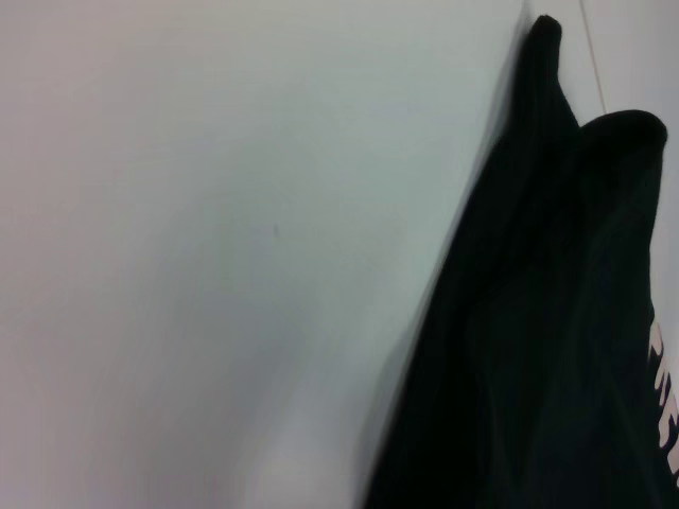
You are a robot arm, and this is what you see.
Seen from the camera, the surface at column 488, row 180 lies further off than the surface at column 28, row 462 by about 139 mm.
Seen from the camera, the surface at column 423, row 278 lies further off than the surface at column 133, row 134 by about 92 mm.
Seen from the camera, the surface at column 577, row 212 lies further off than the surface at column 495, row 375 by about 39 mm.
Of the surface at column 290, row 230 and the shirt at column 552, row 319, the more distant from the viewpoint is the shirt at column 552, row 319.
